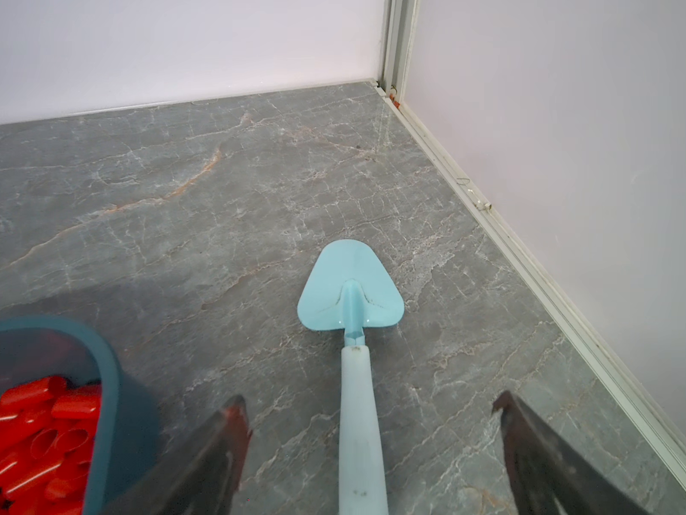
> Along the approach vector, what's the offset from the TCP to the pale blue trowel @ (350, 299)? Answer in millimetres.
About 97 millimetres along the axis.
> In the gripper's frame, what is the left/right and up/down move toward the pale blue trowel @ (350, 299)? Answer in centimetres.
Shift 1.5 centimetres to the left and 2.6 centimetres down.
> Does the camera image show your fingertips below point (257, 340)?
Yes.
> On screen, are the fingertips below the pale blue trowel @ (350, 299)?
Yes.
